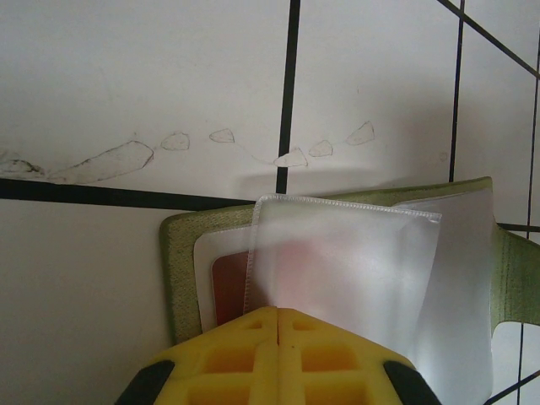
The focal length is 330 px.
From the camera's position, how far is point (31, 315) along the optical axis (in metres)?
0.067

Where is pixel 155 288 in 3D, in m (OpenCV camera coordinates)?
(-0.028, 0.020, 0.081)

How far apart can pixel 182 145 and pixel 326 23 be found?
2.61 inches

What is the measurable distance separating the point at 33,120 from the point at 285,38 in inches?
2.80

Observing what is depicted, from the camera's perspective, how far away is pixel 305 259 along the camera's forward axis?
0.104 meters

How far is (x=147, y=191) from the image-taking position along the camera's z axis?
79 millimetres

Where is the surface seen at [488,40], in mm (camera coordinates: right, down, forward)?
(116, -87, 175)

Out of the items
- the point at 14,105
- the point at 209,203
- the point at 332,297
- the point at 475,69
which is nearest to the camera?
the point at 14,105

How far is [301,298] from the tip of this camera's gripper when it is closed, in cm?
1.4

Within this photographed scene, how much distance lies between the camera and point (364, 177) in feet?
0.403

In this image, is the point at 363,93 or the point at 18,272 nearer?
the point at 18,272

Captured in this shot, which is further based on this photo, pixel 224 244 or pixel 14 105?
pixel 224 244

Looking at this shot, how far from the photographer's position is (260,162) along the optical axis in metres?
0.097

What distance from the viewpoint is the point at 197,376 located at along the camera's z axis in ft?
0.197

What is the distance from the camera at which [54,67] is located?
6.8cm

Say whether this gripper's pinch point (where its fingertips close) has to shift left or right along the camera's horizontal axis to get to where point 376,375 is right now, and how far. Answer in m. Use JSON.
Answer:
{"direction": "right", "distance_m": 0.018}

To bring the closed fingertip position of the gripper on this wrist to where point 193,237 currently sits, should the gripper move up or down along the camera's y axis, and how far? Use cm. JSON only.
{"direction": "up", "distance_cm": 2.6}

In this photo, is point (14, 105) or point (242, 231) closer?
point (14, 105)

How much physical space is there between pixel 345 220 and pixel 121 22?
8.3cm

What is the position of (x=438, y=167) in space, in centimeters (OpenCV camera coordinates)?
(7.7, -1.7, 15.1)

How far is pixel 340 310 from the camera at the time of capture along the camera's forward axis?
0.112 meters

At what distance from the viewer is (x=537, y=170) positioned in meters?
0.220

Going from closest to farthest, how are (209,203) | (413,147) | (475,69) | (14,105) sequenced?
(14,105) < (209,203) < (413,147) < (475,69)

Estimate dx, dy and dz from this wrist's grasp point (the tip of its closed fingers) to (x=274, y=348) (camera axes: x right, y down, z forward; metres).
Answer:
(0.000, -0.004, -0.025)

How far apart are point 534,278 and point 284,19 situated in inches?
6.97

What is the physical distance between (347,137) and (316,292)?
54mm
